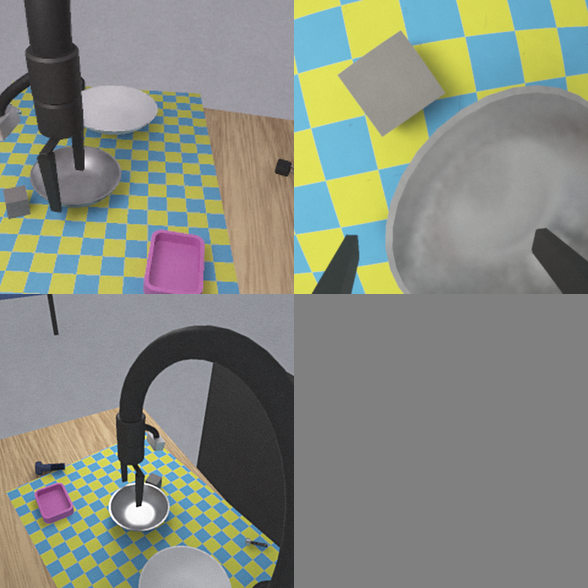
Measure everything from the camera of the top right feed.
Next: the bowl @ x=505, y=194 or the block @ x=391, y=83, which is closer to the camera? block
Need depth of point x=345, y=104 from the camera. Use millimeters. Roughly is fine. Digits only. 126
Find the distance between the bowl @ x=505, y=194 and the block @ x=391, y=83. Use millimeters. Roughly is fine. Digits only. 90
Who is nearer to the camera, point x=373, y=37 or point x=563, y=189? point x=373, y=37
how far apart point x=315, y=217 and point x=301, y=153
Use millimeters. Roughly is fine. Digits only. 37
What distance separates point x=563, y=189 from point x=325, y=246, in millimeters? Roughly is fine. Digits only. 146
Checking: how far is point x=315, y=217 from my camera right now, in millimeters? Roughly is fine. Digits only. 136
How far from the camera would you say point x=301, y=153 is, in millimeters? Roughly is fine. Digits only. 127
